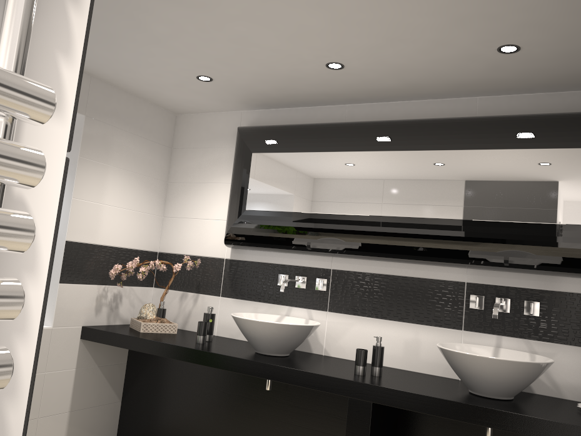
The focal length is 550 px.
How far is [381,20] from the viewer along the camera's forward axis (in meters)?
2.51

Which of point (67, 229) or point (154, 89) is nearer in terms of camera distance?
point (67, 229)

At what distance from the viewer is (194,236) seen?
423 centimetres

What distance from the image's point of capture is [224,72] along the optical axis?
3393mm

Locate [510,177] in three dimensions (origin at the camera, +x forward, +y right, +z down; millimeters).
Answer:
(2974, 1174, -218)

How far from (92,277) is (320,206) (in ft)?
5.44

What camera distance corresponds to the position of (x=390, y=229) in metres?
3.26

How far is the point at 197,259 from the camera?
13.8 feet

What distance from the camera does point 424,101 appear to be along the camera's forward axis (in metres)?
3.52

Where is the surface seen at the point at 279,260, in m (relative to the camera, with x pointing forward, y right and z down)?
(3.86, -0.07, 0.29)

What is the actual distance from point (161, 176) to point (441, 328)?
7.87 ft

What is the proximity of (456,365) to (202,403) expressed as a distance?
1.82 m

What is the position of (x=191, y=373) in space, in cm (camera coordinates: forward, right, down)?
(385, -68, 107)

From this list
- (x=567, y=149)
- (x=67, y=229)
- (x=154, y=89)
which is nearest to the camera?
(x=567, y=149)

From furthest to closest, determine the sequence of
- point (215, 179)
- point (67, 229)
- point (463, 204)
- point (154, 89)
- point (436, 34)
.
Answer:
1. point (215, 179)
2. point (154, 89)
3. point (67, 229)
4. point (463, 204)
5. point (436, 34)

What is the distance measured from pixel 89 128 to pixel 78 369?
5.33ft

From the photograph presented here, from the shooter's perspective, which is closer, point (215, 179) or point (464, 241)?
point (464, 241)

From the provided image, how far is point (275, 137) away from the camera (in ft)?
12.2

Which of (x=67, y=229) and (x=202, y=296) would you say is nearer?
(x=67, y=229)

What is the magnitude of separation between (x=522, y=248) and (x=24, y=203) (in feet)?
9.64

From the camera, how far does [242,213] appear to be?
3750mm

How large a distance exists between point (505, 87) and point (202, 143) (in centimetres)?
224

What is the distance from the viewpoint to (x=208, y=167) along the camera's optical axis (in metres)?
4.26
